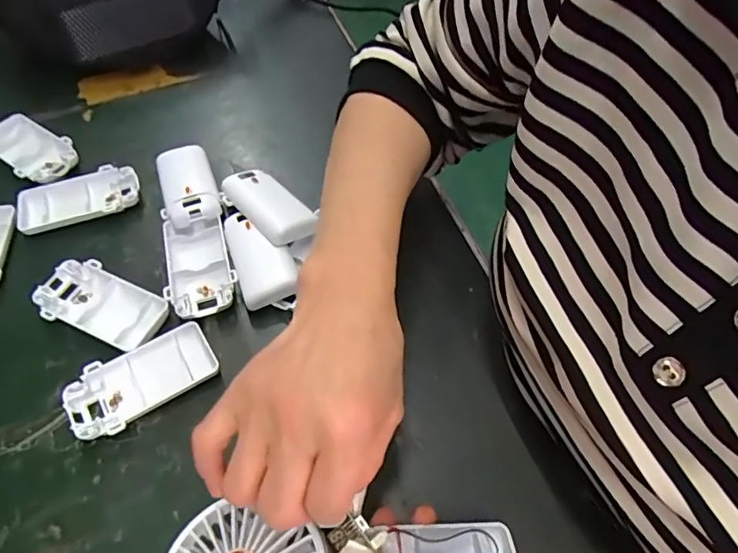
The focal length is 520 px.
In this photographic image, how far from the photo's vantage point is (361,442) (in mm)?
214

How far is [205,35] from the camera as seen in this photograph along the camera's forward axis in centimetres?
55.9

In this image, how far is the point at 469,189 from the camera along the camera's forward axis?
25.93 inches

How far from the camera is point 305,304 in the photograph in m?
0.254

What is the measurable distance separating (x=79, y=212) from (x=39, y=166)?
0.086 m

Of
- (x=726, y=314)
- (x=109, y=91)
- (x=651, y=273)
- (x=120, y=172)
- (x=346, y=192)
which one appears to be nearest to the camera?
(x=726, y=314)

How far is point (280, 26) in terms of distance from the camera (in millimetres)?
600

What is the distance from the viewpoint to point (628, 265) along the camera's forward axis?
22.7 cm

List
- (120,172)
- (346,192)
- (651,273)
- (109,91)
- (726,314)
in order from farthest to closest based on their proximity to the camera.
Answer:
(109,91), (120,172), (346,192), (651,273), (726,314)

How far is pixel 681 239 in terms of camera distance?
0.208 meters

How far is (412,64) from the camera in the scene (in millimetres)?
328

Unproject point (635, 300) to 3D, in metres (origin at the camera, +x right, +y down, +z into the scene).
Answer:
(0.116, 0.011, 0.225)

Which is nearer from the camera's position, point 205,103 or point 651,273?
point 651,273

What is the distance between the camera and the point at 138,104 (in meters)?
0.532

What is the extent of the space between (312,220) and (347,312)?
0.162m

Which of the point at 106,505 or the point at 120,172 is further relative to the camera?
the point at 120,172

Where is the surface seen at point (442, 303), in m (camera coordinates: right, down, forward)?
(0.056, 0.021, 0.397)

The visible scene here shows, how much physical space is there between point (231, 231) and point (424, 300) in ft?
0.532

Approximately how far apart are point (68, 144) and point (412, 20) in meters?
0.334

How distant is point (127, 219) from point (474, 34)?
0.315 meters

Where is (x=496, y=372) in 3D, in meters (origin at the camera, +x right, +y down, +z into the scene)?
(0.091, 0.068, 0.369)

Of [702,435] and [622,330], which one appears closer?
[702,435]

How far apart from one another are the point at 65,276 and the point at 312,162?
22.7 centimetres
